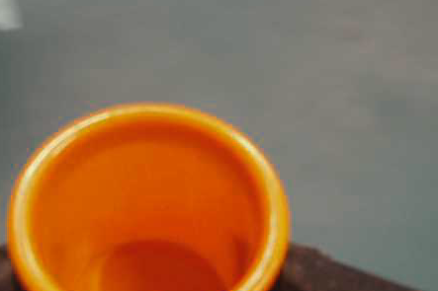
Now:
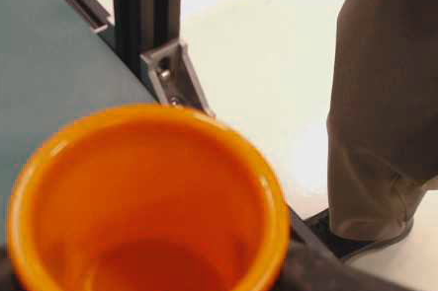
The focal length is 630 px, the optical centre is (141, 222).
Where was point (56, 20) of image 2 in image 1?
out of view
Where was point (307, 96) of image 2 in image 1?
out of view
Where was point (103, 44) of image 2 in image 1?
out of view
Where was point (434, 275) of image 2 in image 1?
out of view
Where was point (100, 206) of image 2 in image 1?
moved
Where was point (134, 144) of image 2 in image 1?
moved
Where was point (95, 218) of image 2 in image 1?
moved
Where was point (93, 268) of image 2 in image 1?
moved
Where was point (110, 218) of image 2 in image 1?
moved
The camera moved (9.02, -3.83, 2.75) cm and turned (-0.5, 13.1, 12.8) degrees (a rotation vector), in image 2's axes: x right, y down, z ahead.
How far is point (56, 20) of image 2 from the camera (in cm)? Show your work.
Match in image 1: out of view, so can't triangulate
Depth by eye ~ 26.8 cm
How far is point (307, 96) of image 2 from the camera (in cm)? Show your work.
Match in image 1: out of view, so can't triangulate
Depth by eye ~ 105.3 cm
